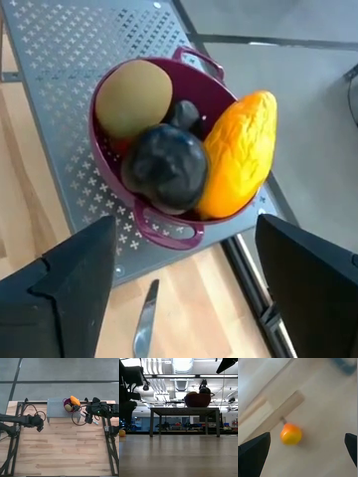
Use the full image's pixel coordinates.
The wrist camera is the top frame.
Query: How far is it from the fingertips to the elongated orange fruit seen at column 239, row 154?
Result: I'd put it at 12.8 centimetres.
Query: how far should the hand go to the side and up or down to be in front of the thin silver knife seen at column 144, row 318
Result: 3.3 centimetres to the left and 23.7 centimetres down.
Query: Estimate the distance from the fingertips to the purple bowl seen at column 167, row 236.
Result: 10.5 centimetres away.
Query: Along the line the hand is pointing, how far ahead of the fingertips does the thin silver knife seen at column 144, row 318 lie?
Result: That'd be 20.4 centimetres.
